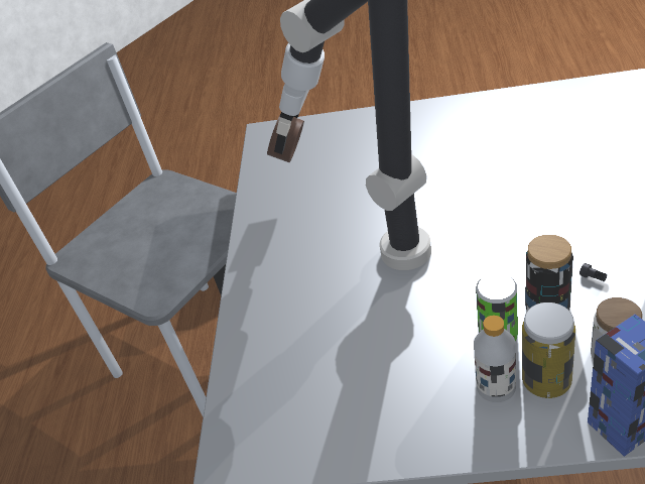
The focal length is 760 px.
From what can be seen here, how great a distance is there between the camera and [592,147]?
161.4cm

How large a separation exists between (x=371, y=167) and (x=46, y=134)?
2.505ft

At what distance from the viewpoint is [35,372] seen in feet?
7.509

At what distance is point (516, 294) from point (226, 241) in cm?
85.5

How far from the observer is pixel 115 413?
6.956 ft

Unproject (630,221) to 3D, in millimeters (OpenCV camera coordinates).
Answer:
(588, -39, 1433)

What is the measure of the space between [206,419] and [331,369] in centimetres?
22.4

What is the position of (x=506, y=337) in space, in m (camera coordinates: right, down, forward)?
(0.274, 0.142, 1.124)

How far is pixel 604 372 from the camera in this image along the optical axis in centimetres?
102.9

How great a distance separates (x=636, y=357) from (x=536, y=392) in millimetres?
230

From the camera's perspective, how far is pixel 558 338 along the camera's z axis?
108.5 centimetres

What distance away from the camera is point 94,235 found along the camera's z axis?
1.967 m

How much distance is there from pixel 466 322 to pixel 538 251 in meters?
0.190

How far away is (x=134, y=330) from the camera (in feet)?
7.692

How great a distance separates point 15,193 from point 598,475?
4.868 ft

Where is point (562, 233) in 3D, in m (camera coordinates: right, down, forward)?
(0.460, -0.016, 1.442)

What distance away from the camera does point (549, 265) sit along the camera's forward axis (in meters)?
1.201

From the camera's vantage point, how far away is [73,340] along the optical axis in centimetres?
236.0
